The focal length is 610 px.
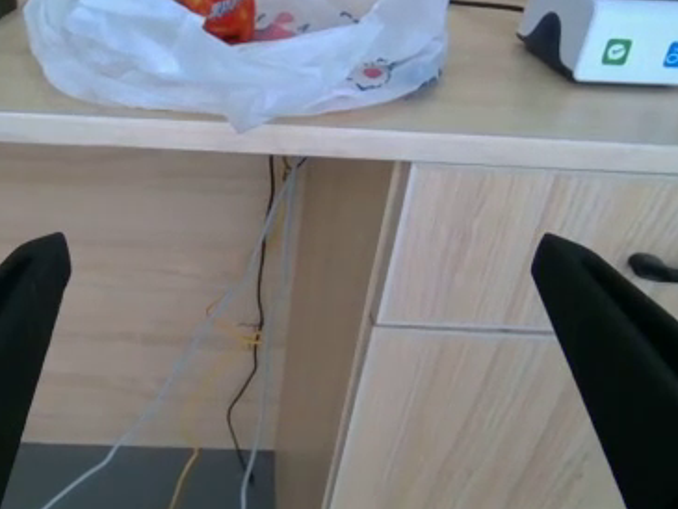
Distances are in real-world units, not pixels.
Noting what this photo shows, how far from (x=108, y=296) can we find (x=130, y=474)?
41.5 cm

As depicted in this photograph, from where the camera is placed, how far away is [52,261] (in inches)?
4.39

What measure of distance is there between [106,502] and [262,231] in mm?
653

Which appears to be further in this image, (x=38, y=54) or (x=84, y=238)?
(x=84, y=238)

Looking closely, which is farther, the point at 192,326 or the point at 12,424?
the point at 192,326

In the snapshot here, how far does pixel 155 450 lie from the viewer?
1.223 m

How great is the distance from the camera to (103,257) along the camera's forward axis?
96.7cm

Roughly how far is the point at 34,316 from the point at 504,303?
401 millimetres

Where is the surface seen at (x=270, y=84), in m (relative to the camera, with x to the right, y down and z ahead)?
(-0.034, -0.081, 0.292)

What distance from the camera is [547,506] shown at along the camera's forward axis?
2.047 ft

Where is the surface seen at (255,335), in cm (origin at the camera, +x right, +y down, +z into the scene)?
(-15.4, 14.8, 108.8)

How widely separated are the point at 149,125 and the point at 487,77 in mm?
256

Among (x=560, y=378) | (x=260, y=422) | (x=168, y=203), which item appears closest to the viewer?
(x=560, y=378)

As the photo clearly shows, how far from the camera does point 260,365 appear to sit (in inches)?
44.67

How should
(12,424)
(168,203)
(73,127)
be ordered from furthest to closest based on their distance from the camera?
(168,203)
(73,127)
(12,424)

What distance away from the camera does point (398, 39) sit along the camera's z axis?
38.5 centimetres

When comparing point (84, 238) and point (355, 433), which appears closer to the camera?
point (355, 433)

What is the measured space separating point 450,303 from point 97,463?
1.013m

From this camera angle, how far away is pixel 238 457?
4.057 ft

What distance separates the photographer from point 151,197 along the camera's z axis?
91.1cm

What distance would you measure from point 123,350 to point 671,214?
36.58 inches

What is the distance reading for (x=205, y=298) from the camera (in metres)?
1.031

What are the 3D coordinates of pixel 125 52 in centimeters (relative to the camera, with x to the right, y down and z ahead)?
(-10.5, -9.9, 28.8)
